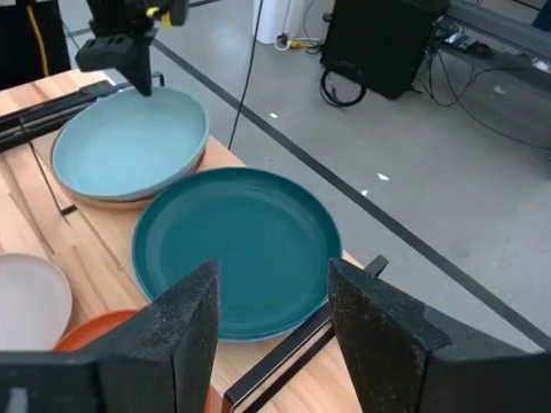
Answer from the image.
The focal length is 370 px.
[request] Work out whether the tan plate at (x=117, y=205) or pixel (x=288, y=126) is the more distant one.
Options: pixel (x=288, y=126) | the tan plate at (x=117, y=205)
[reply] pixel (x=288, y=126)
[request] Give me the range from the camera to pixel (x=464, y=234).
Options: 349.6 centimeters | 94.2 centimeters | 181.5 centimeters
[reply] 181.5 centimeters
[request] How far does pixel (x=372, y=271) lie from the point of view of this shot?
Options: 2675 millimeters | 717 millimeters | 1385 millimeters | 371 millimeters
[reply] 371 millimeters
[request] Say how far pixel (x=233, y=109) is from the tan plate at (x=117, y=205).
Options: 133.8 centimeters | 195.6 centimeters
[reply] 195.6 centimeters
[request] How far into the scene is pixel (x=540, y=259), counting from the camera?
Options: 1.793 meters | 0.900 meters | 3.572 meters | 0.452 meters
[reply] 1.793 meters
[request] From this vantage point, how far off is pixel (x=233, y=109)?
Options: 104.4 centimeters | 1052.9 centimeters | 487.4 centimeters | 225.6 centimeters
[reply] 225.6 centimeters
